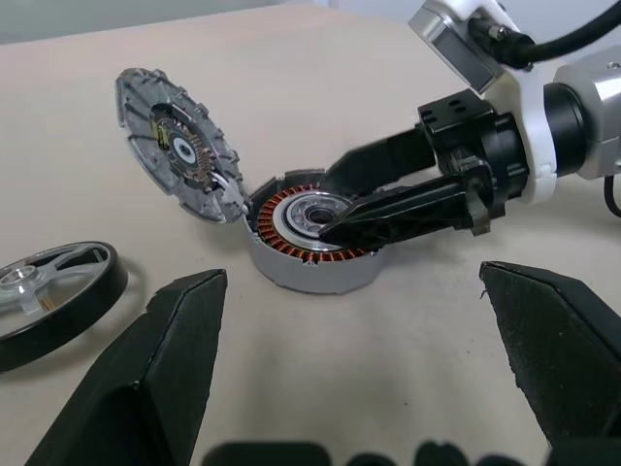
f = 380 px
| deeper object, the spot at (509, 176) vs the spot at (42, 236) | spot at (42, 236) |
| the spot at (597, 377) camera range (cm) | 6 |
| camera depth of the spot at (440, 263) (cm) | 23 |
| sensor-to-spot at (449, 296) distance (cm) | 21 |
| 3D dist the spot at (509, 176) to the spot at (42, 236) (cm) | 26 |
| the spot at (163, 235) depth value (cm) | 23 |
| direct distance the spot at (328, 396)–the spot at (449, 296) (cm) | 9 |
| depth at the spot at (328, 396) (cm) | 16 |
